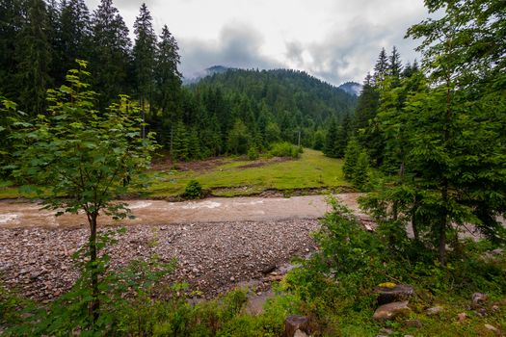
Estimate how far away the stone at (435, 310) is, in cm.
387.3
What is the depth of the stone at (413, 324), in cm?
363.3
